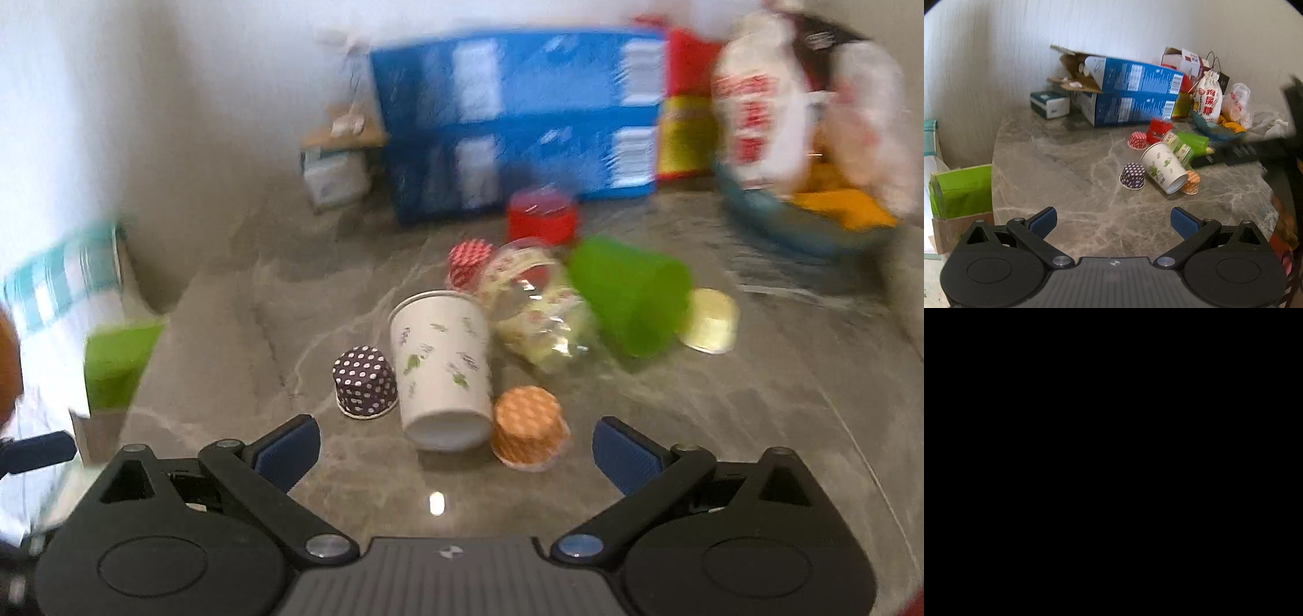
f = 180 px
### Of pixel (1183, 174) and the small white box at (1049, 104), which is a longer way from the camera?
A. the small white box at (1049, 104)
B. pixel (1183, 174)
A. the small white box at (1049, 104)

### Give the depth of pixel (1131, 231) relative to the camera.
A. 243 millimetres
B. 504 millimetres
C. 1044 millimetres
A. 243 millimetres

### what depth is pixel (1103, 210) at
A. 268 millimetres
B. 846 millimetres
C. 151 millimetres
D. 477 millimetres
A. 268 millimetres

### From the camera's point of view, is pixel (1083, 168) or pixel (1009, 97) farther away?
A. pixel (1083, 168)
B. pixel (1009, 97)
B. pixel (1009, 97)

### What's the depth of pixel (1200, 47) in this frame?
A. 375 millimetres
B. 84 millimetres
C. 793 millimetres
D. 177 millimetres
C. 793 millimetres

